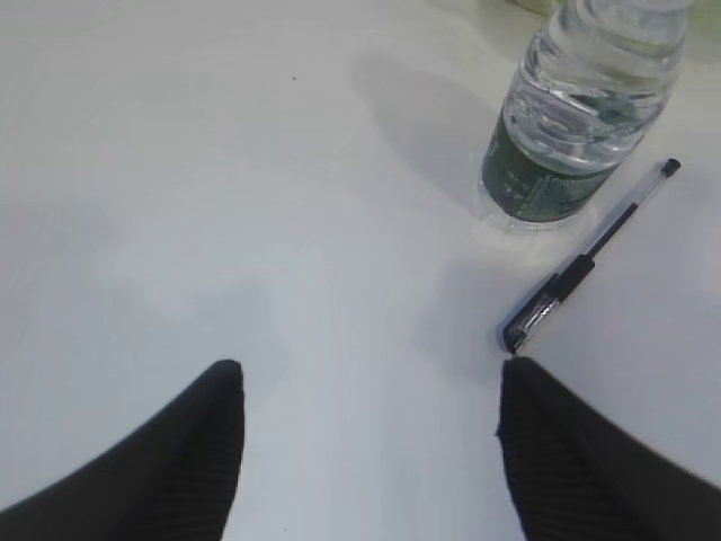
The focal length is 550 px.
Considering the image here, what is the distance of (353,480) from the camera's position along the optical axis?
10.94 inches

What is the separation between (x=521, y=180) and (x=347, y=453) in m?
0.16

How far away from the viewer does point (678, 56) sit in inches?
7.60

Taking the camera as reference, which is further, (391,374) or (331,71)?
(331,71)

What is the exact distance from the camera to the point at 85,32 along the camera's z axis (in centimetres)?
37.2

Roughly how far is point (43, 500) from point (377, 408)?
230mm

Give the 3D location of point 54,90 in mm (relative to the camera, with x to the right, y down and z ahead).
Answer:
(-196, -103, 358)

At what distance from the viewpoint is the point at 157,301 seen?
0.31m

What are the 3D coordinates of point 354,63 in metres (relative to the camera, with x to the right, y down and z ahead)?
(-0.005, -0.121, 0.358)

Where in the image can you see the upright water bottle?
(579, 112)

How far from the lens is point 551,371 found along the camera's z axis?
0.29m

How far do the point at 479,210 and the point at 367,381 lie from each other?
11.7cm

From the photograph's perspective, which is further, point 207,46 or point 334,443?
point 207,46

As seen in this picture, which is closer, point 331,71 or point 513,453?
point 513,453

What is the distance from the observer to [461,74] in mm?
353

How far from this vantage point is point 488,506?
273mm

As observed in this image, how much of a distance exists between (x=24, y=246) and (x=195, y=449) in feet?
0.95

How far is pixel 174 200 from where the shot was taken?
331 millimetres
